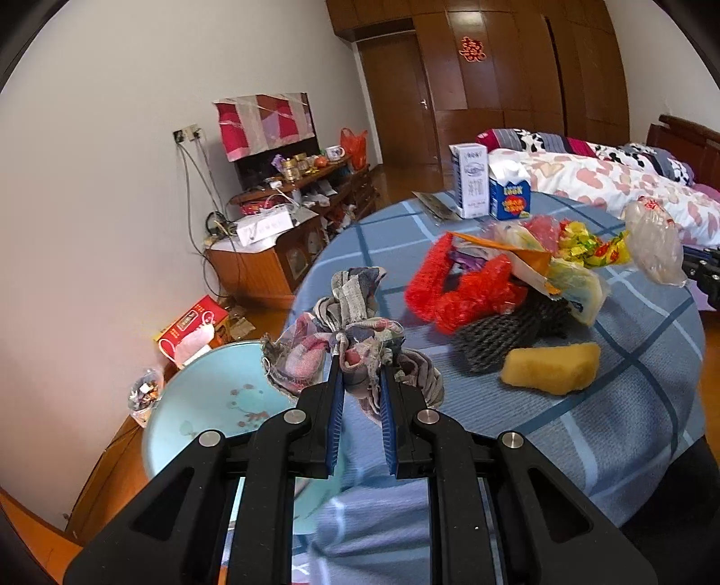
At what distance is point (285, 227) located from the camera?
115.5 centimetres

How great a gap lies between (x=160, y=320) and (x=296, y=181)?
3.287ft

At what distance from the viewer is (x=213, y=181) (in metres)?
1.326

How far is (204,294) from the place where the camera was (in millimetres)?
1348

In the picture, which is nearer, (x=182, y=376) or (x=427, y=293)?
(x=427, y=293)

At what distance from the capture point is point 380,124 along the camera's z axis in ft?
11.751

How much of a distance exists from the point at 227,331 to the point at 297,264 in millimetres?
478

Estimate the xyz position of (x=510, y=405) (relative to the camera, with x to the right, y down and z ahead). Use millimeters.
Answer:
(111, 81, 173)

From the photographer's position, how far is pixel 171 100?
0.931 m

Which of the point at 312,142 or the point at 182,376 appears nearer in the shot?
the point at 182,376

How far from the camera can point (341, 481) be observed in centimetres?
22.1

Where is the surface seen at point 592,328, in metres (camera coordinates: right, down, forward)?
(0.237, 0.033, 0.210)

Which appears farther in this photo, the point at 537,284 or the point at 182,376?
the point at 182,376

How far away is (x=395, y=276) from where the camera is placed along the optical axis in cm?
35.0

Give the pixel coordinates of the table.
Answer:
(585, 419)

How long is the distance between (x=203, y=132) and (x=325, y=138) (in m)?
1.545

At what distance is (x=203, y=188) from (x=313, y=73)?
191.2cm

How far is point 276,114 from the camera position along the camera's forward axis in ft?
4.769
